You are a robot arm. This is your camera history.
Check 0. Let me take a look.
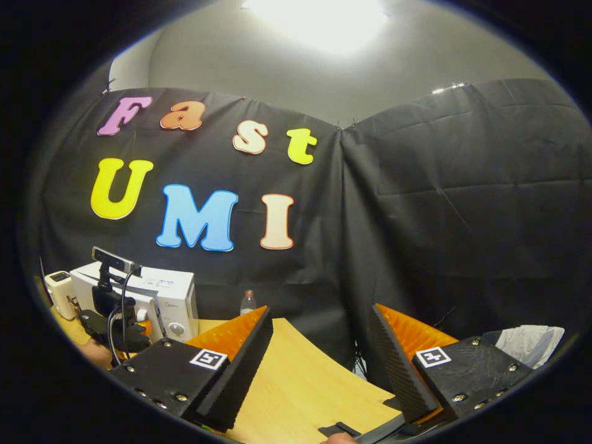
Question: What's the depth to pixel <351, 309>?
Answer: 0.864 m

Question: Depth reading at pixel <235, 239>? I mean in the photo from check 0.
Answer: 0.851 m

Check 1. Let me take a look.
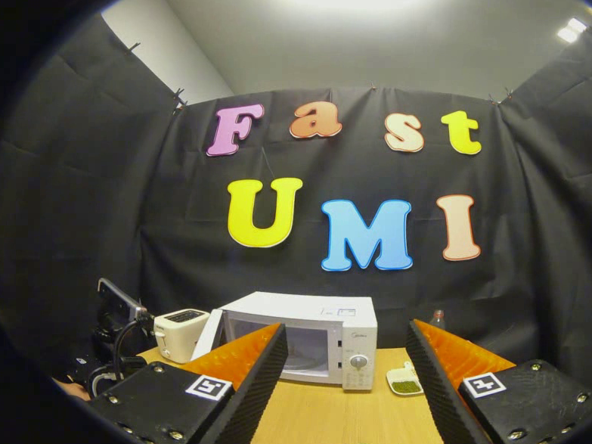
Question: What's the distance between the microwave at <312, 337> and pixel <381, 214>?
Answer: 0.561 m

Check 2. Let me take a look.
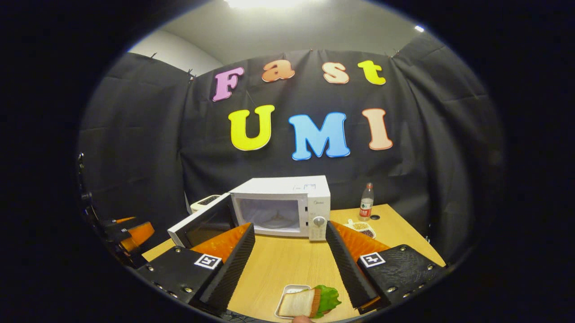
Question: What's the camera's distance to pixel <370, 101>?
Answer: 0.736 m

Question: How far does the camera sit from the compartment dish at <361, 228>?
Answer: 0.515 m

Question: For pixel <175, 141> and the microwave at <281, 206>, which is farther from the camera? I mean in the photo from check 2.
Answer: pixel <175, 141>

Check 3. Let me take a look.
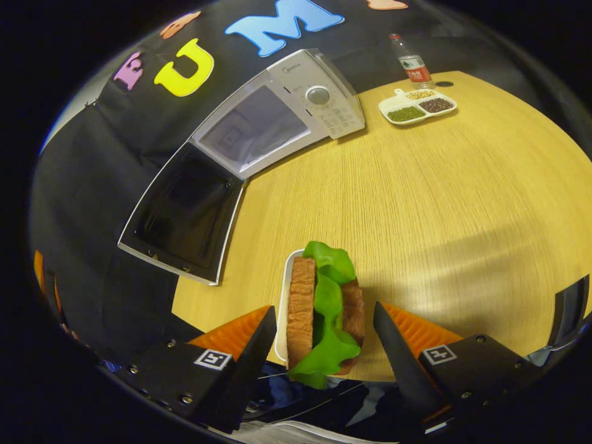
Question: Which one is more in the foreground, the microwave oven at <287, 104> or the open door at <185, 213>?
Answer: the microwave oven

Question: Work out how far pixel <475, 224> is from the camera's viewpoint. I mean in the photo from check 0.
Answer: 0.472 m

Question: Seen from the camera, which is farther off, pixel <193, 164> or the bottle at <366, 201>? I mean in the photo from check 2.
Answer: pixel <193, 164>

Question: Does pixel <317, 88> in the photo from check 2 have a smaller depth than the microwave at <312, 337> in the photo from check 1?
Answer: no

